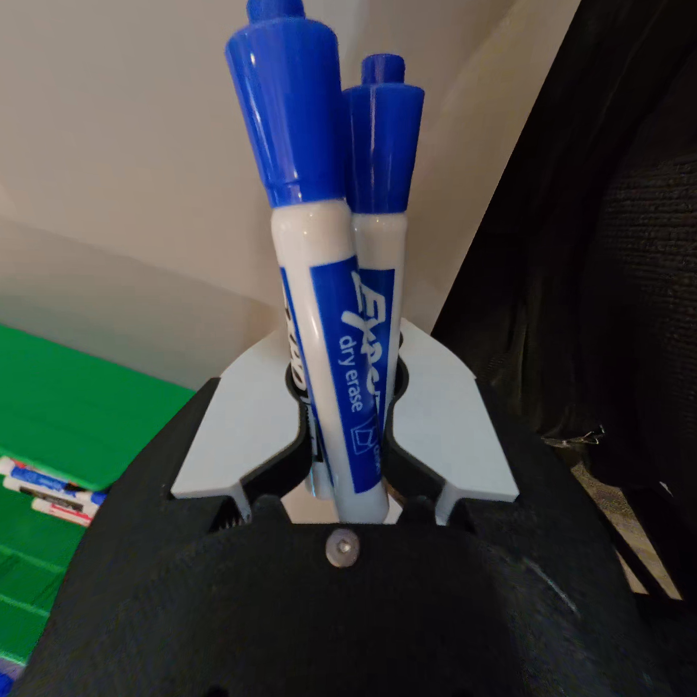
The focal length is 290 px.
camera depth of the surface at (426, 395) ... 9 centimeters.
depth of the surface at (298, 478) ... 8 centimeters.
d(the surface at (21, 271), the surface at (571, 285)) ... 40 centimeters.
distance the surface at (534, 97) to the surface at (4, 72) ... 30 centimeters.
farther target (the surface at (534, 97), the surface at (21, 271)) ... The surface at (21, 271).
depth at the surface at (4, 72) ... 17 centimeters.
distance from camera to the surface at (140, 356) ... 23 centimeters.
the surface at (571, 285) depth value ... 20 centimeters.
